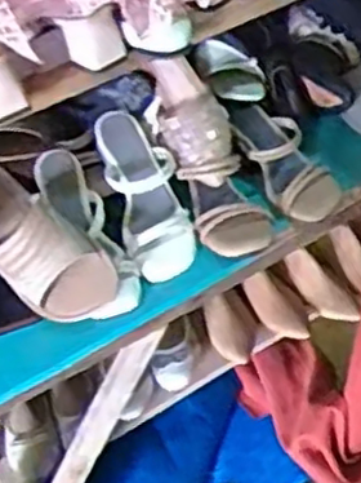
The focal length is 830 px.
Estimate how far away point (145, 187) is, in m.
1.010
